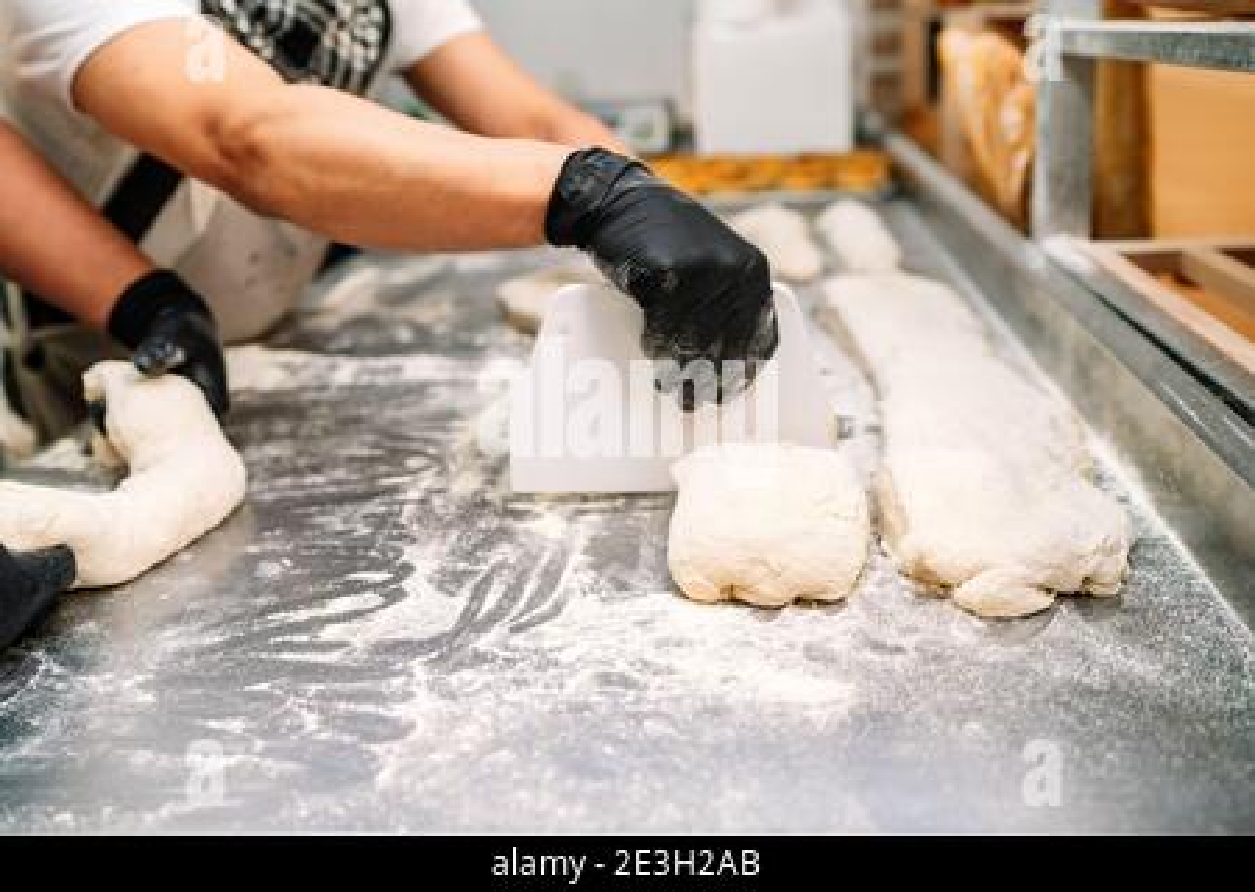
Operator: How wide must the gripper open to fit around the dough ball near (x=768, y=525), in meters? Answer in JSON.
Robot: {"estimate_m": 0.109}
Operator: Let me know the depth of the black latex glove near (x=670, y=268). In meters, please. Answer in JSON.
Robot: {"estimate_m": 1.167}
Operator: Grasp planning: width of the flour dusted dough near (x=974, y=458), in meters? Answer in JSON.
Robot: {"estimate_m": 0.126}
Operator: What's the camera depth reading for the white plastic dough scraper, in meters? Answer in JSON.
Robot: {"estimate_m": 1.220}
